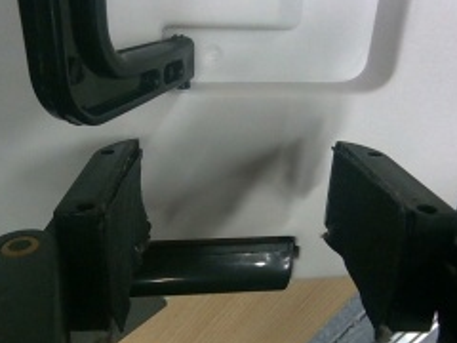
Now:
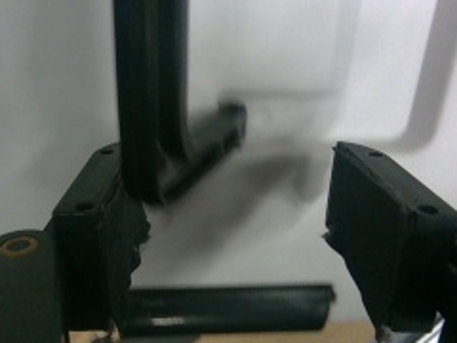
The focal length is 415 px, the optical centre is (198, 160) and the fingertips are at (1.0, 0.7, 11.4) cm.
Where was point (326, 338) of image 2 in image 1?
[298, 294]
